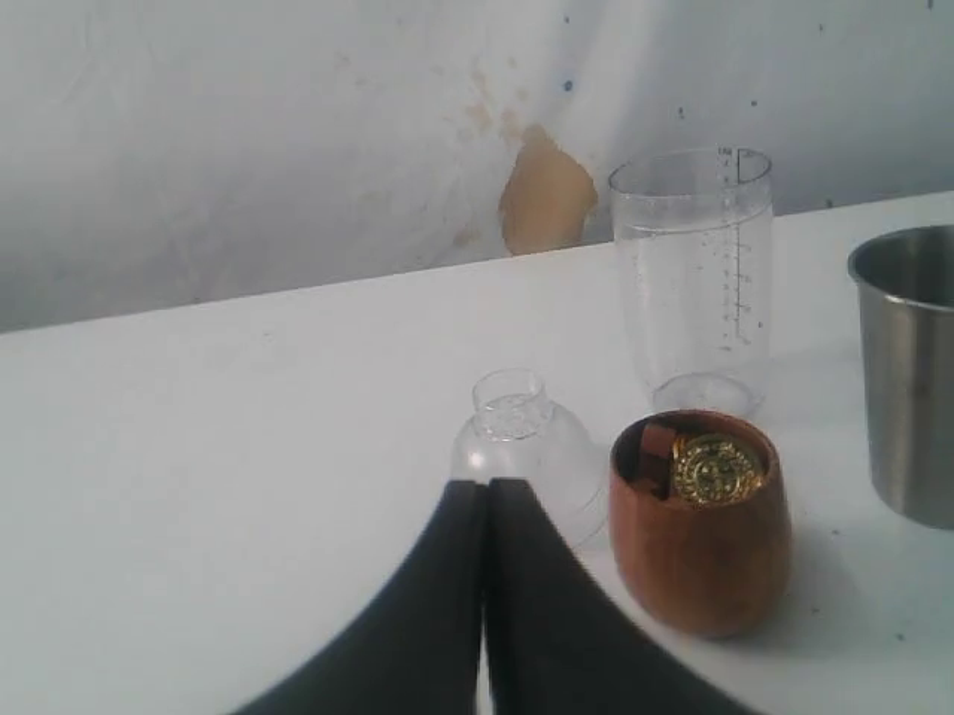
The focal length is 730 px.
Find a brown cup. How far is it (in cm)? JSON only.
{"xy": [707, 569], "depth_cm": 28.5}
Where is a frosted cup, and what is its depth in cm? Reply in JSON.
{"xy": [690, 209], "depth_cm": 38.9}
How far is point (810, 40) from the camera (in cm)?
75.8
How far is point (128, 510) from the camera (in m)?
0.49
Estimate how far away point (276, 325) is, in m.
0.71
